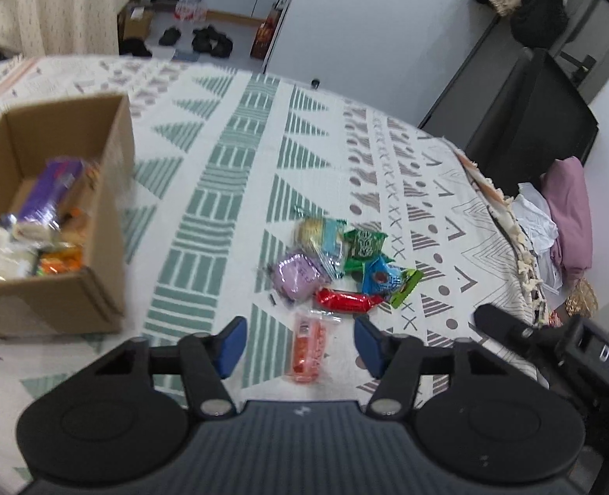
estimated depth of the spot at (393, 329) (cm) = 28
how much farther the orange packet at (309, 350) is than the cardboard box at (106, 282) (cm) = 8
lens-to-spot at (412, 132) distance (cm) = 54
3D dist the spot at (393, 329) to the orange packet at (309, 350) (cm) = 10
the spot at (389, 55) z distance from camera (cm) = 120
